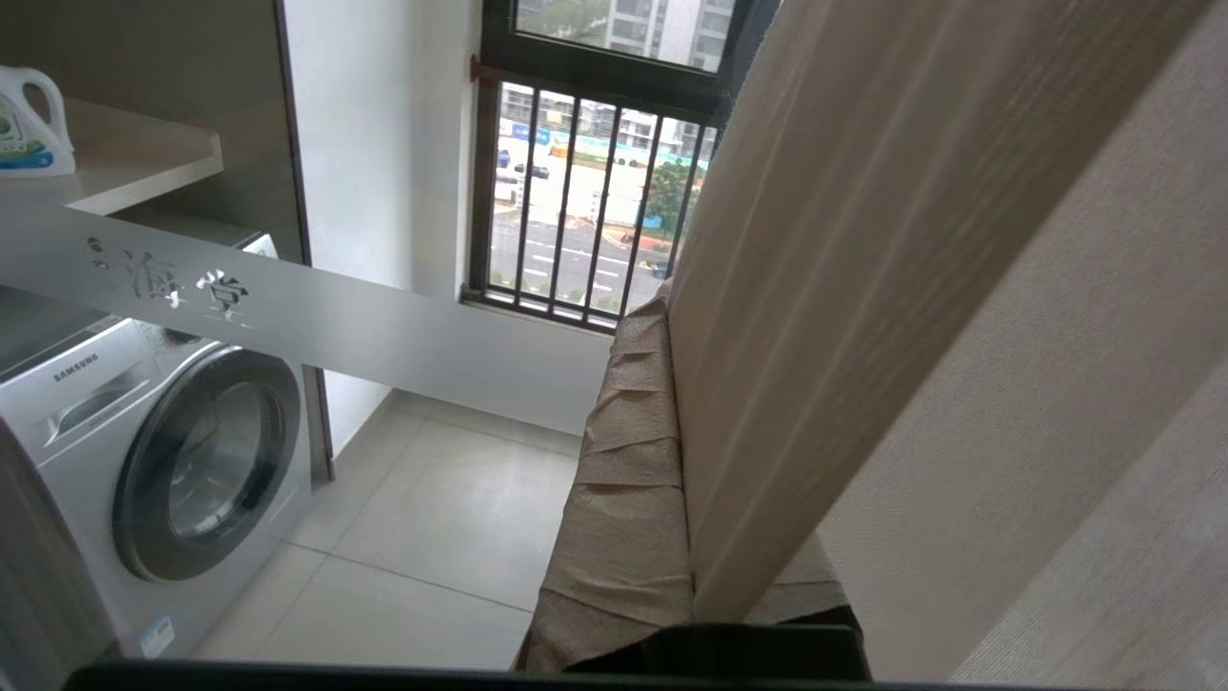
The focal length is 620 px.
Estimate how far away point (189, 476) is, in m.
1.127
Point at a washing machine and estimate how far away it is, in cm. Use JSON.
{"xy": [155, 416], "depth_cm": 101.6}
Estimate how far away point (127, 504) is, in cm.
99.6
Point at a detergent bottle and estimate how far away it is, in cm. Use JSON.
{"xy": [35, 147], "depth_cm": 100.4}
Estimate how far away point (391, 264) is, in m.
1.762
